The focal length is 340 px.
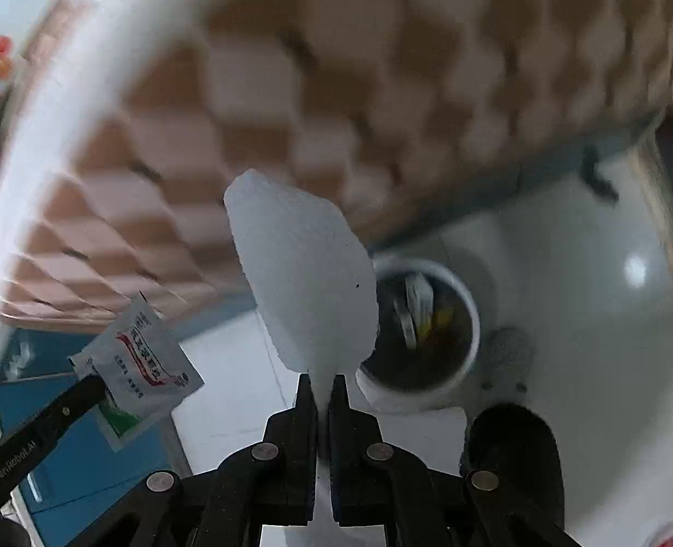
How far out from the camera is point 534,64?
17.0 centimetres

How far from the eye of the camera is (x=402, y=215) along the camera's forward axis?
14.26 inches

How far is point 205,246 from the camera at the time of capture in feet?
0.93

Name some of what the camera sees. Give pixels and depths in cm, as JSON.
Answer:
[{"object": "pale tiled floor", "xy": [598, 364], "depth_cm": 60.9}, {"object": "checkered tabletop", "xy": [324, 63], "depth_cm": 15.2}, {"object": "white-rimmed trash bin", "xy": [461, 364], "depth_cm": 54.2}]

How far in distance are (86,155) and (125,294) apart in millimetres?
211

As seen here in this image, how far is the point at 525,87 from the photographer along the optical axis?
19.4 centimetres

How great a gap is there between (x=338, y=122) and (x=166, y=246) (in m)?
0.17

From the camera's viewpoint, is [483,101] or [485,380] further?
[485,380]

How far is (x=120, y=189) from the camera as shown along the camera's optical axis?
18.1cm

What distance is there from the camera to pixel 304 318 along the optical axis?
106 millimetres

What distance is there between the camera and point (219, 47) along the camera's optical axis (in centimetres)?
12.4

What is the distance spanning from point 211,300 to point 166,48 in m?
0.35

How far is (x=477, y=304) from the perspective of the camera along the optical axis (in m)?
0.74

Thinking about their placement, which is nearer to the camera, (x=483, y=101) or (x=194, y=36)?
(x=194, y=36)

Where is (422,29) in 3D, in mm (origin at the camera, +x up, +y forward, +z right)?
(130, 140, 47)

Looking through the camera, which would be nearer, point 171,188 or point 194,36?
point 194,36

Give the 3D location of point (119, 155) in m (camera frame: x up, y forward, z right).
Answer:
(0.071, 0.157, -0.124)

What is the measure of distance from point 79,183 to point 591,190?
3.091ft
